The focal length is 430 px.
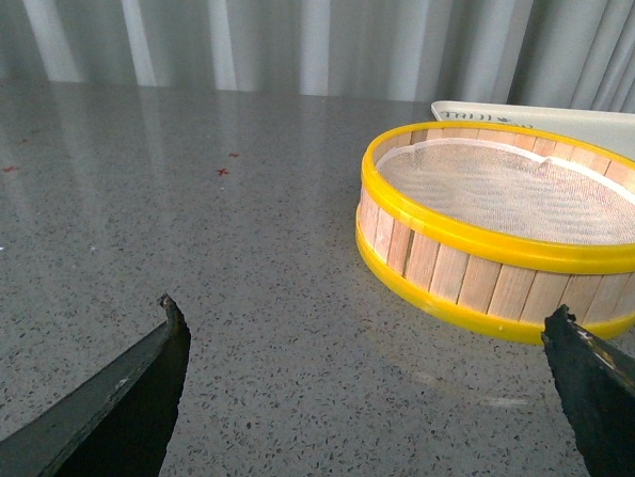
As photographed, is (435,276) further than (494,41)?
No

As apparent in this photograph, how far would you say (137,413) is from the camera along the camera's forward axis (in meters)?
0.077

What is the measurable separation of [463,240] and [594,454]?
0.154 meters

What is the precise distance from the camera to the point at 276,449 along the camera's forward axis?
185mm

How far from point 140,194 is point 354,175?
210 millimetres

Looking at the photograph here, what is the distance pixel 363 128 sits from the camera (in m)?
0.599

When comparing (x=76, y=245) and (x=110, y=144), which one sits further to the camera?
(x=110, y=144)

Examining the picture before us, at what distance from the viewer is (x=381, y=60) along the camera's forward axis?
69.4 centimetres

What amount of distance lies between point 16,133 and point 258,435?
0.523 metres

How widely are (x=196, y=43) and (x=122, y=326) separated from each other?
0.595 m

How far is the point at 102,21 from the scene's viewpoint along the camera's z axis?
0.705m

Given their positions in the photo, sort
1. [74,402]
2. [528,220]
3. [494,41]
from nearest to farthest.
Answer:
[74,402], [528,220], [494,41]

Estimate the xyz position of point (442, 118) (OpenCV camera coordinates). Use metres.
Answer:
(0.190, -0.182, 0.644)

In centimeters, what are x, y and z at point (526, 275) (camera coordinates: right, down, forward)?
(11.2, 2.0, 22.5)

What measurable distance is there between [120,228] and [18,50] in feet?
2.035

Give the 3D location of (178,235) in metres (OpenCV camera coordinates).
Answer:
(-0.108, -0.002, 0.333)

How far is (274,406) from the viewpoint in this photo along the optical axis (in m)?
0.204

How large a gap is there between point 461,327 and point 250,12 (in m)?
0.609

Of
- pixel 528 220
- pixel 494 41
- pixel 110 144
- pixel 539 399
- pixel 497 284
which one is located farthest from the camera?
pixel 494 41

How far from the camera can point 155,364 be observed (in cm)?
8.1

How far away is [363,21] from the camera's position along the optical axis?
662 mm

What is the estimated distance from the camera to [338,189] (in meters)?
0.416
